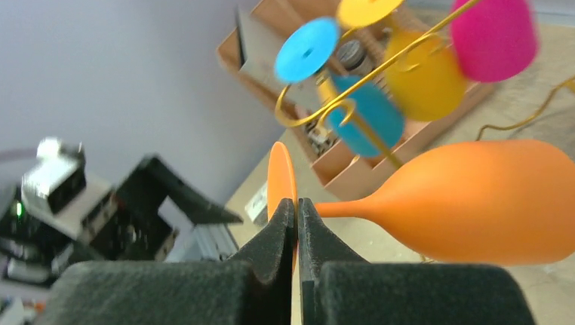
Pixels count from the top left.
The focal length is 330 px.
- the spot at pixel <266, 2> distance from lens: 0.646 m
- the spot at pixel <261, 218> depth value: 0.739 m
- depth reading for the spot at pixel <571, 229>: 0.138 m
